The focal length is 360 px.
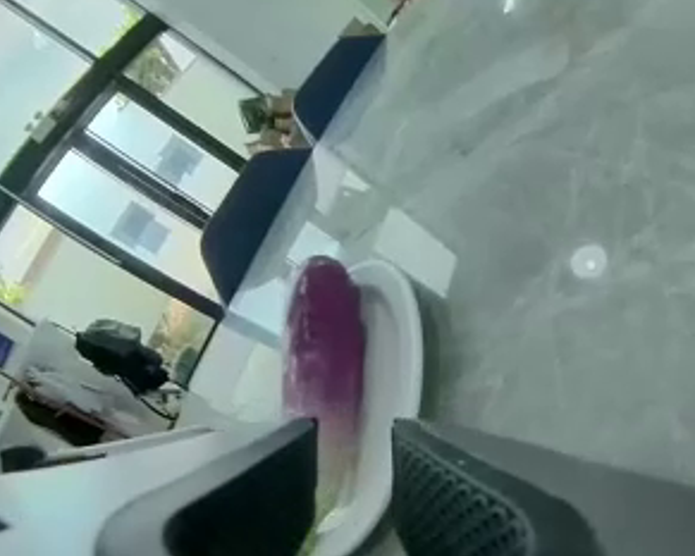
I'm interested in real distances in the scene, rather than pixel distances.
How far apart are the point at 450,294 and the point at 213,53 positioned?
16.040ft

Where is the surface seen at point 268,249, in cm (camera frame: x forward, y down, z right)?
(58.9, -4.7, -13.0)

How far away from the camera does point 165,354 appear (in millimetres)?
3610

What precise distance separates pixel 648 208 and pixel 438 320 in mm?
111

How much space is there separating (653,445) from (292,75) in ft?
16.08

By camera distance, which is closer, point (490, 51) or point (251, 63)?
point (490, 51)

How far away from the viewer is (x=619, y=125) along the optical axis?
5.50 inches

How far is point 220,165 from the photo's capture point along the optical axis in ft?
13.14

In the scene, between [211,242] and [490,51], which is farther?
[211,242]

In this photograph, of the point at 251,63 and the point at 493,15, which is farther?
the point at 251,63

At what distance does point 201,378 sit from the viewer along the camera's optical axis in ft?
1.72

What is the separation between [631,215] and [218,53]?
16.040 ft

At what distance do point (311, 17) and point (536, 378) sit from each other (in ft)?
18.13

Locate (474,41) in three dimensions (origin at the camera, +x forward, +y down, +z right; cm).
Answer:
(33.6, -25.8, 13.8)

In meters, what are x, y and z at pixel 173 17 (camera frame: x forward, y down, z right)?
(3.463, -3.055, -2.100)

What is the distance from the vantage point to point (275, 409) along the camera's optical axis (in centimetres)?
27.6

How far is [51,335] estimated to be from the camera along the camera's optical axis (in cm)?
250.0

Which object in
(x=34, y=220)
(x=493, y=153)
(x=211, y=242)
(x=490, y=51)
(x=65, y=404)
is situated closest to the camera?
(x=493, y=153)

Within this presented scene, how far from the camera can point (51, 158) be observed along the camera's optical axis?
3027 mm

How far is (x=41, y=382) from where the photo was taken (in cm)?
229.6

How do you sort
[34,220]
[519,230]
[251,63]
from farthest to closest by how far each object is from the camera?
[251,63] > [34,220] > [519,230]

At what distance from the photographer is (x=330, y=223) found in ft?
1.32

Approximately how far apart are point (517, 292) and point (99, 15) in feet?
17.27
